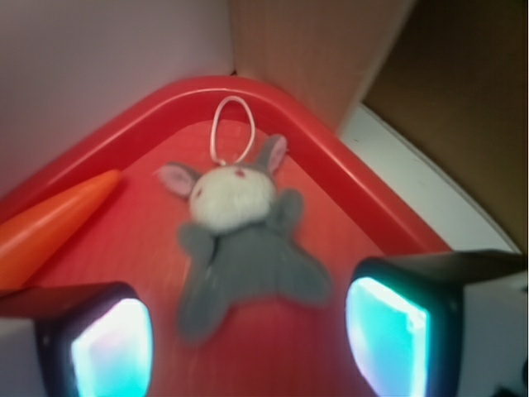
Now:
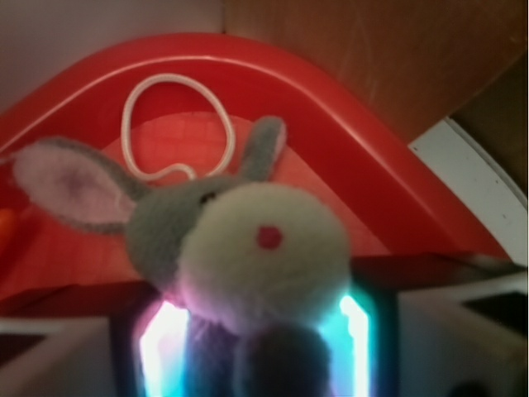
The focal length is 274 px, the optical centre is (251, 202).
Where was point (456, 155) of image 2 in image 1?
[385, 144]
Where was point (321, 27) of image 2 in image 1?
[285, 72]
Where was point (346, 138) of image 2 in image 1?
[301, 132]
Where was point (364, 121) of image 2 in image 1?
[310, 122]
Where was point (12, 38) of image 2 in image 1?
[121, 78]
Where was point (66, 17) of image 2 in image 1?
[149, 68]
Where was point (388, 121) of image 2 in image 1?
[323, 121]
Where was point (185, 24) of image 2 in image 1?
[212, 68]
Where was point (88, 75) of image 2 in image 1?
[159, 99]
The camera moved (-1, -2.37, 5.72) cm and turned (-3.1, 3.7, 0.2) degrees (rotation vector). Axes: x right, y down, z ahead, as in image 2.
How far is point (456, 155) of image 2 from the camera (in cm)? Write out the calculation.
In image 1: (385, 144)
Lens distortion: too large to triangulate
Depth ≈ 9.5 cm
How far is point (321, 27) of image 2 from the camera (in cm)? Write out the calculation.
In image 1: (285, 72)
Lens distortion: too large to triangulate
Depth ≈ 6.6 cm
